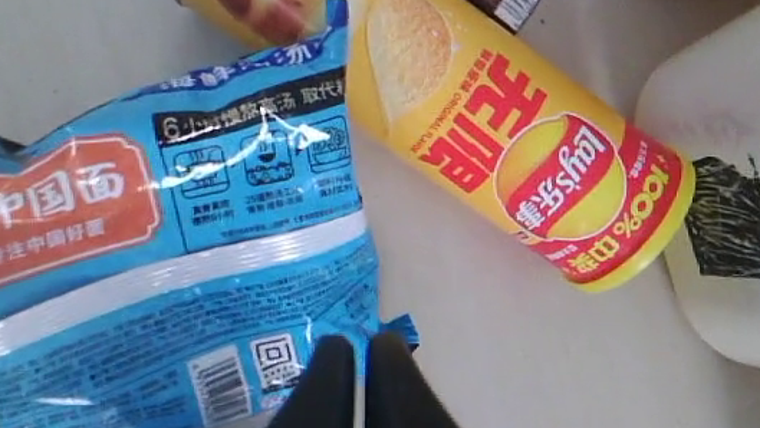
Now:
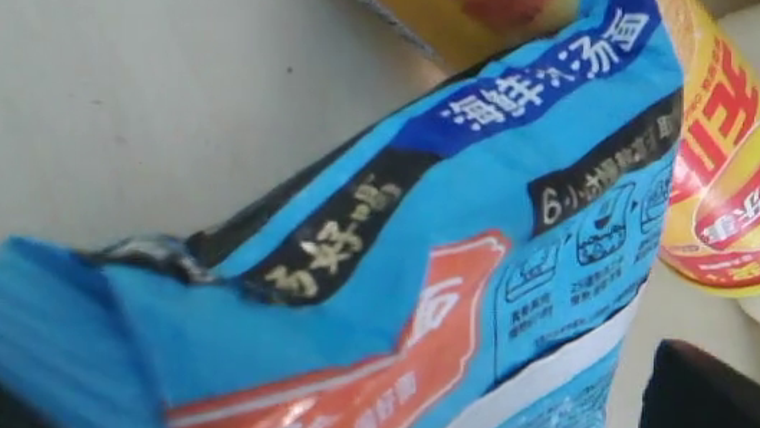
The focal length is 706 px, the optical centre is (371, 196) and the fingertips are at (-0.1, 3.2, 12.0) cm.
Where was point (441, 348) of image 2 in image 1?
[125, 213]
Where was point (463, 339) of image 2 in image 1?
[147, 213]
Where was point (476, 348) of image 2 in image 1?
[161, 222]
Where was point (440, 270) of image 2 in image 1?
[88, 154]
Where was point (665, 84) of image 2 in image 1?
[324, 68]
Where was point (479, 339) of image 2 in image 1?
[162, 216]
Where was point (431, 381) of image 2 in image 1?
[119, 232]
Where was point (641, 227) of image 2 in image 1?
[311, 168]
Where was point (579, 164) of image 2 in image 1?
[217, 110]
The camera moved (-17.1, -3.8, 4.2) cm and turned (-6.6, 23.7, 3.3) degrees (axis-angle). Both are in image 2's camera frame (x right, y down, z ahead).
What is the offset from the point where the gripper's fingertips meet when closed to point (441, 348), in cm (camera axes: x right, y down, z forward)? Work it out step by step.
Match in image 1: (125, 213)
Lens distortion: small
Corrected for the turn = (125, 213) rotated by (6.6, -23.7, -3.3) degrees = (-288, 152)
Disparity in x = -288 - 441 = -729 px
Pixels from centre = -288 - 371 = -659 px
Depth = (focal length * move right - pixels from centre * move ahead) / disparity = (706 * (-17.1) - (-659) * 4.2) / (-729) = (-12072.6 - (-2767.8)) / (-729) = -9304.8 / (-729) = 12.8 cm
Right of the camera = (x - centre x) * depth / focal length = (441 - 371) * 12.8 / 706 = 1.3 cm
Down from the camera = (y - centre y) * depth / focal length = (348 - 196) * 12.8 / 706 = 2.8 cm
Offset = (right, down, depth) - fingertips = (1.3, 2.8, 12.8) - (-0.1, 3.2, 12.0) = (1.4, -0.4, 0.8) cm
Between the fingers? maybe
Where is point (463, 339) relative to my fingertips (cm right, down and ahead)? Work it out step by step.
Match in image 1: (147, 213)
Lens distortion: small
Corrected for the turn = (147, 213) rotated by (6.6, -23.7, -3.3) degrees = (-252, 150)
Disparity in x = -252 - 463 = -715 px
Pixels from centre = -252 - 371 = -623 px
Depth = (focal length * move right - pixels from centre * move ahead) / disparity = (706 * (-17.1) - (-623) * 4.2) / (-715) = (-12072.6 - (-2616.6)) / (-715) = -9456 / (-715) = 13.2 cm
Right of the camera = (x - centre x) * depth / focal length = (463 - 371) * 13.2 / 706 = 1.7 cm
Down from the camera = (y - centre y) * depth / focal length = (339 - 196) * 13.2 / 706 = 2.7 cm
Offset = (right, down, depth) - fingertips = (1.7, 2.7, 13.2) - (-0.1, 3.2, 12.0) = (1.8, -0.5, 1.2) cm
Between the fingers? maybe
